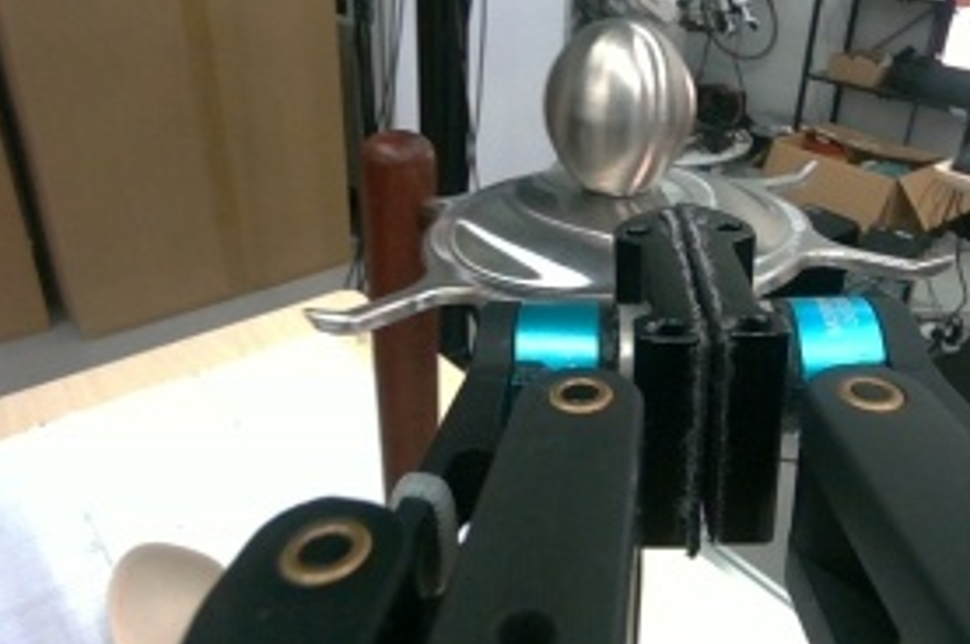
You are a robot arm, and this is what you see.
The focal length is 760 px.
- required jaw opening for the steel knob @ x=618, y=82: 1 inch
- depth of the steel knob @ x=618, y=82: 6 inches
